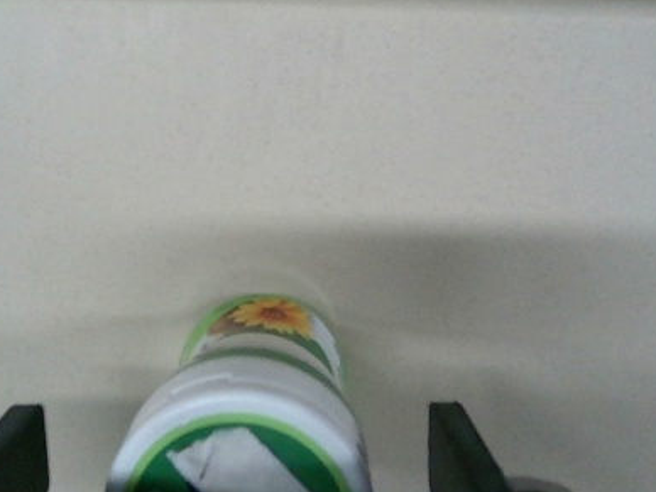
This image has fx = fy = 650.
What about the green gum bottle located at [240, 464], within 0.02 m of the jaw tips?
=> No
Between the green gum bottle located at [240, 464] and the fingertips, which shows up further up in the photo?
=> The fingertips
